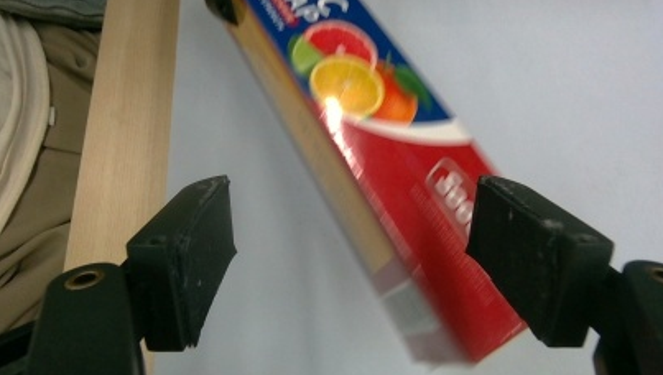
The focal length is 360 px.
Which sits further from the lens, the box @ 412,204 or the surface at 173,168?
the surface at 173,168

